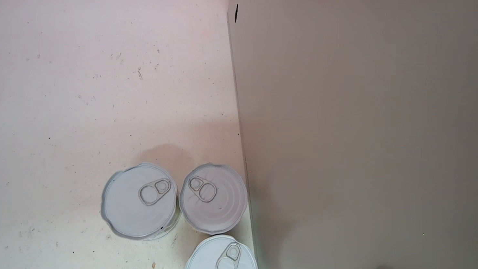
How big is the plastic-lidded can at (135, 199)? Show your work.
Physical size: about 7.2 cm
Edges: (102, 198), (176, 202)
Size in the image = sqrt((176 - 102)^2 + (202 - 198)^2) = 74 px
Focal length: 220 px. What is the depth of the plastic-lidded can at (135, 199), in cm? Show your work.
Distance from the camera = focal length * physical size / size in the image = 220 * 7.2 / 74 = 21.4 cm
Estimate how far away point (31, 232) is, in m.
0.248
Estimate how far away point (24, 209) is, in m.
0.253
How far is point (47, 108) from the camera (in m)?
0.293
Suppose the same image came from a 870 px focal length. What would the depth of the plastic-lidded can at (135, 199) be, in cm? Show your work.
Distance from the camera = focal length * physical size / size in the image = 870 * 7.2 / 74 = 84.6 cm
